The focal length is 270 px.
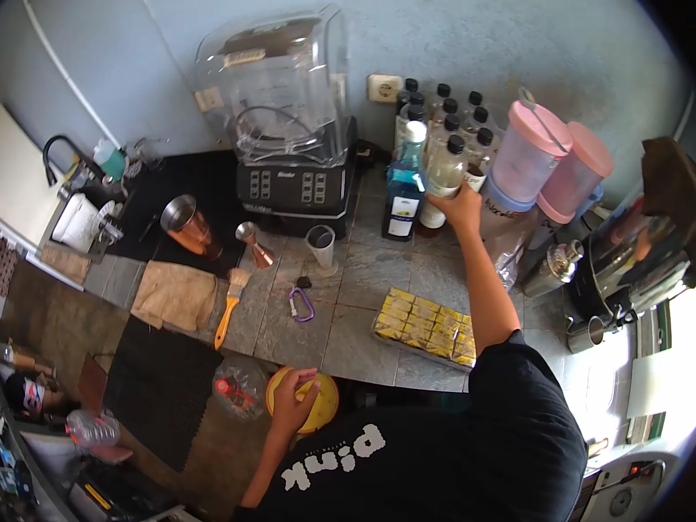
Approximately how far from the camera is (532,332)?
0.51m

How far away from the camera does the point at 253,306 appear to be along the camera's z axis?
558 mm

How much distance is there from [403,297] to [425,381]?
7.21 inches

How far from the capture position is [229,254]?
101.0cm

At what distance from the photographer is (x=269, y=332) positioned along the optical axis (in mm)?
533

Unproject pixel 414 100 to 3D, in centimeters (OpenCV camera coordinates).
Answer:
(14.2, -32.1, 45.6)

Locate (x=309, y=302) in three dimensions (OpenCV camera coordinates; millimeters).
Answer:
(-81, 89, 557)

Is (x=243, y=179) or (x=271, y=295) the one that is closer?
(x=243, y=179)

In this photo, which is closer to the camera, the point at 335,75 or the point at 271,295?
the point at 335,75

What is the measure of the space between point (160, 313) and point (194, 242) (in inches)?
8.60

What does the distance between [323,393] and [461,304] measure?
0.67 metres

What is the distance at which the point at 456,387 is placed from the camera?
47.7 centimetres

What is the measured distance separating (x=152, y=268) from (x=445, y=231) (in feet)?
2.56

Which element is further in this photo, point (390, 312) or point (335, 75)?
point (390, 312)

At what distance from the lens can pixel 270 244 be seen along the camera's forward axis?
626 mm

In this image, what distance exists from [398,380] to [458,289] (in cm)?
23.7

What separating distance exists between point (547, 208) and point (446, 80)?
0.36 meters

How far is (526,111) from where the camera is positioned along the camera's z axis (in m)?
0.33

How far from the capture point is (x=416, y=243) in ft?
2.02

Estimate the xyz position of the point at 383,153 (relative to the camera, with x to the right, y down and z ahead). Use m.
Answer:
(0.105, -0.304, 0.711)

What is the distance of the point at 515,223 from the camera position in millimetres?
489
